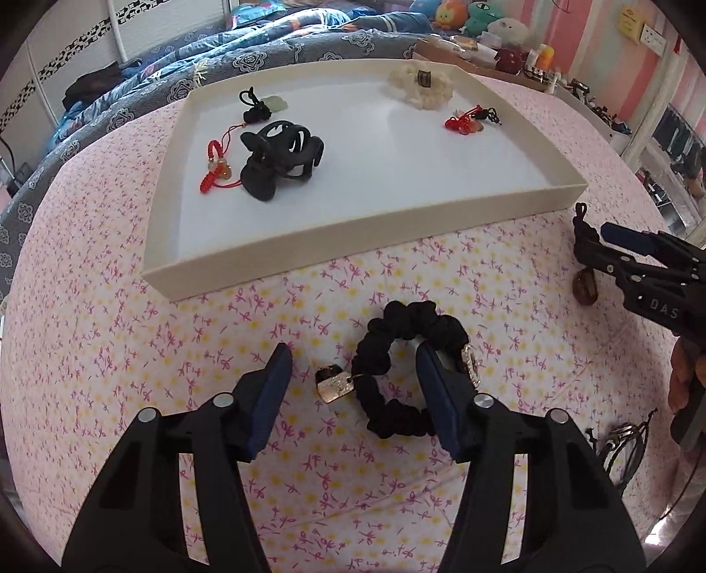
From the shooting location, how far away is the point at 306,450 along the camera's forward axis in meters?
0.106

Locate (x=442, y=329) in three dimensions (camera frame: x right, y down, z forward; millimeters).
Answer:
(42, 22, 120)

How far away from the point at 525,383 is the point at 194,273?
18.4cm

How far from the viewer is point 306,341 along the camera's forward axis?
130mm

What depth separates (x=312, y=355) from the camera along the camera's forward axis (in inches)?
5.01

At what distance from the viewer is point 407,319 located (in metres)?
0.122

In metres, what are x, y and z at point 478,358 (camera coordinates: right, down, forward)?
(0.066, 0.041, 0.129)

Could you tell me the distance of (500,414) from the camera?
0.209 feet

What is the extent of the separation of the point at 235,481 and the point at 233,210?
0.160 m

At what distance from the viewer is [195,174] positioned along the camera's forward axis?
0.181 meters

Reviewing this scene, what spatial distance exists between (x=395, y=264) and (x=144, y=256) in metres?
0.136

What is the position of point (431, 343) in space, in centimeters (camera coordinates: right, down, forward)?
(3.7, 2.9, 12.2)

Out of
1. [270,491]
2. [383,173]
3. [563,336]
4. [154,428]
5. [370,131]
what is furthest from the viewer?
[370,131]

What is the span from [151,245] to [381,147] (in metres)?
0.180

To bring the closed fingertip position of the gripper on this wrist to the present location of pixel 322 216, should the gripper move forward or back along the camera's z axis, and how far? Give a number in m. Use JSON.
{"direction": "forward", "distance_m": 0.034}

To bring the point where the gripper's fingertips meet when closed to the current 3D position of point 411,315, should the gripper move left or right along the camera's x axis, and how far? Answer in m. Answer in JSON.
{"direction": "right", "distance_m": 0.027}

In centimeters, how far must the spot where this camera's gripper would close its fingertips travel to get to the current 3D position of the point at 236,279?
7.1

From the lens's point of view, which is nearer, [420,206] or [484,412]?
[484,412]

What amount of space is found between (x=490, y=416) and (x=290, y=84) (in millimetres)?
333

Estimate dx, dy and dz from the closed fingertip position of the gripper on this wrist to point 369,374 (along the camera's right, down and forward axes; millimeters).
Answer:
(8, 6, -16)

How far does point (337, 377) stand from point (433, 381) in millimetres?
41

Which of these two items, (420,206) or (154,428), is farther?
(420,206)

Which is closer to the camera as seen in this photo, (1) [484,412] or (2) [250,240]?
(1) [484,412]

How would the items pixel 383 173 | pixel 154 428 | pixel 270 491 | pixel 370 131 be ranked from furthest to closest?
pixel 370 131 → pixel 383 173 → pixel 270 491 → pixel 154 428

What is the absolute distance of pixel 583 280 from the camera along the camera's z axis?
0.149 meters

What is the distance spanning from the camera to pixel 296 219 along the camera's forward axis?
16.3 centimetres

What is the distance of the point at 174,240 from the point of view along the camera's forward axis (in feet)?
0.493
